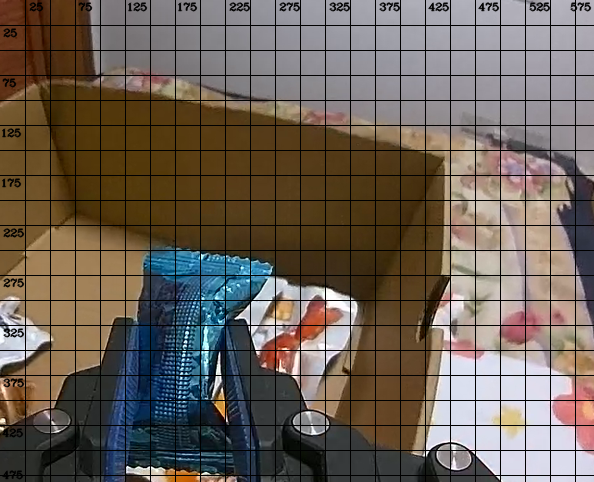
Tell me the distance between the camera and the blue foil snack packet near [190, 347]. Maybe 10.8 cm.
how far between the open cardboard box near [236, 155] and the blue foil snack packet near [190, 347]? roughly 21.8 cm
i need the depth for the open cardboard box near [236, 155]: About 30.9 cm from the camera.
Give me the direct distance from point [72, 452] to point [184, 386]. Straight line: 3.4 cm.
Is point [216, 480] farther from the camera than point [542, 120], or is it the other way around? I'd go with point [542, 120].
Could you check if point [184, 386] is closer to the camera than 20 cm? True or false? True.
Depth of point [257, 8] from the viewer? Estimated at 184.4 cm.
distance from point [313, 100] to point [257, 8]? approx 47.8 cm
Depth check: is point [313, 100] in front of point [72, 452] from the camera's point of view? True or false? False.
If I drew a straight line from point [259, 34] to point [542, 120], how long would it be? About 130.7 cm apart.
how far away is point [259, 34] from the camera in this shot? Point [259, 34] sits about 192.0 cm away.
